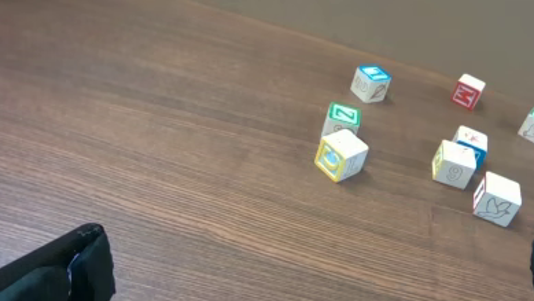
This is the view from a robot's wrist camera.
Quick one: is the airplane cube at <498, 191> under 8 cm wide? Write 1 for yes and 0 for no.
1
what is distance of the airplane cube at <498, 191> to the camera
375 mm
